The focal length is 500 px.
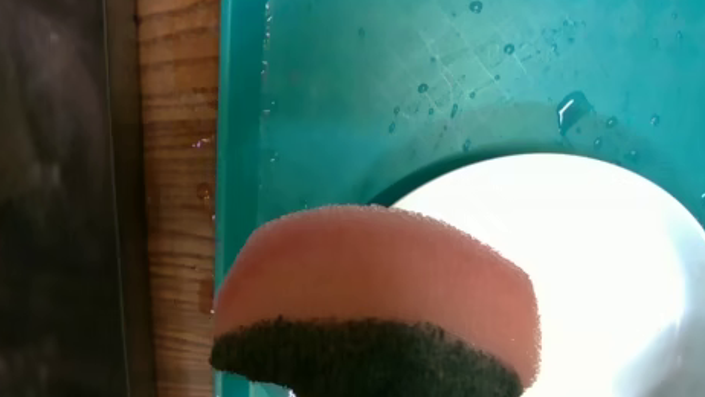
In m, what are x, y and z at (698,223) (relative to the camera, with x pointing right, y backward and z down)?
(0.159, -0.220, 0.012)

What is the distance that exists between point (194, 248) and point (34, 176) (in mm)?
73

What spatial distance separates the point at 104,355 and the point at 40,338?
0.030m

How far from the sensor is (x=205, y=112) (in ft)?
0.697

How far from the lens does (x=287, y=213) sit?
0.219 m

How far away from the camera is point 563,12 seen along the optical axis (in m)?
0.200

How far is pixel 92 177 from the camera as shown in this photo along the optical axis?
0.215 meters

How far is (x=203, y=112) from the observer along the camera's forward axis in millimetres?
213

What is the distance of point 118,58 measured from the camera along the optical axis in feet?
0.620

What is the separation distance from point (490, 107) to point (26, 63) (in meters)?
0.190

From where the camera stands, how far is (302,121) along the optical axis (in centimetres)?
21.0

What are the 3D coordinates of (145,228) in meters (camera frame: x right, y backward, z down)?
(-0.092, -0.223, 0.013)

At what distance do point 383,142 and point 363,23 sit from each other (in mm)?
48

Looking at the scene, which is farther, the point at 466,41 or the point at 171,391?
the point at 171,391

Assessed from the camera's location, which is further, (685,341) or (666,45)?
(685,341)

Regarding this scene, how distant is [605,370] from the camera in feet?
0.767

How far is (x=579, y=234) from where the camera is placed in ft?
0.713

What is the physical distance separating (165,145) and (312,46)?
76mm

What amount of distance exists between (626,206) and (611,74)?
0.057m

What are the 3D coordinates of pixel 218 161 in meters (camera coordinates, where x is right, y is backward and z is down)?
(-0.053, -0.201, -0.015)

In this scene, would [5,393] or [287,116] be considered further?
[5,393]
